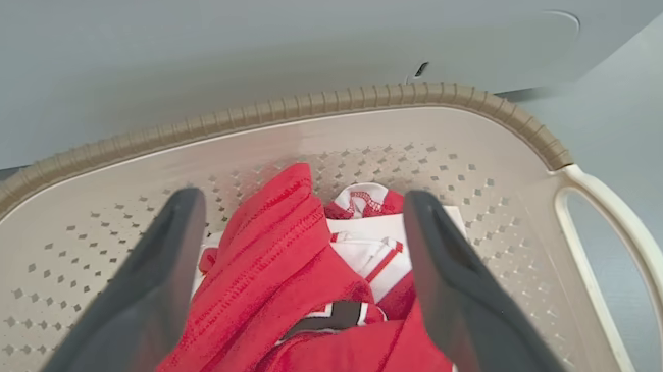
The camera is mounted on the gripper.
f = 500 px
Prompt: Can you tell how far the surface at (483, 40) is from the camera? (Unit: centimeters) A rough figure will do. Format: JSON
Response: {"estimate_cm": 26}

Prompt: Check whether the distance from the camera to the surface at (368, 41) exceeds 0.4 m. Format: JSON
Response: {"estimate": false}

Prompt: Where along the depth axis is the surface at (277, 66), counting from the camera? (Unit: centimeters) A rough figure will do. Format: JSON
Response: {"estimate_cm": 25}

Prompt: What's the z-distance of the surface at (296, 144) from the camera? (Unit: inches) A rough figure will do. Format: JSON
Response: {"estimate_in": 9}

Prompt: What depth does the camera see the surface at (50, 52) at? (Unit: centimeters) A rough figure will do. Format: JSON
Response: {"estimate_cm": 20}

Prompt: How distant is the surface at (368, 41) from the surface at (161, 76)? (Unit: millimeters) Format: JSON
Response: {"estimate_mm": 101}

